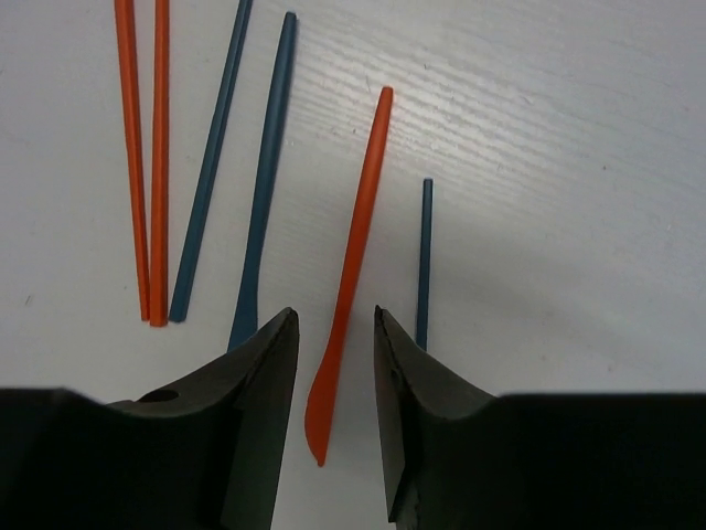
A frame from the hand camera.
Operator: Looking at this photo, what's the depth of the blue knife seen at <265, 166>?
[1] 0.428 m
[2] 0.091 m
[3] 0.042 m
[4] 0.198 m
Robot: [4] 0.198 m
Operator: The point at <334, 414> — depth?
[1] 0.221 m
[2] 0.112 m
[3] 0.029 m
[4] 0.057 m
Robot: [1] 0.221 m
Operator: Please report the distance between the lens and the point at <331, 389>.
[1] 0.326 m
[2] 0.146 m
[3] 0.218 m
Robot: [3] 0.218 m
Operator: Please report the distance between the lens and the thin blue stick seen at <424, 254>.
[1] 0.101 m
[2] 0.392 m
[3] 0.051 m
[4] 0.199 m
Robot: [4] 0.199 m
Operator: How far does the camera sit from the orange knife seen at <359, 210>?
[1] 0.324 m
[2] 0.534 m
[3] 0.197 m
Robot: [3] 0.197 m
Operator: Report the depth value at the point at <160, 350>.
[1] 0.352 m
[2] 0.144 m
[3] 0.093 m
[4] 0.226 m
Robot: [4] 0.226 m
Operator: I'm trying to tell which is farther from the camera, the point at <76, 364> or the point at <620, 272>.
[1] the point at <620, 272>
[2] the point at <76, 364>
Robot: [2] the point at <76, 364>
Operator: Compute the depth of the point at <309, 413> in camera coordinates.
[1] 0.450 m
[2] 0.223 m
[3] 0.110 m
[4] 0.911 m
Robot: [2] 0.223 m
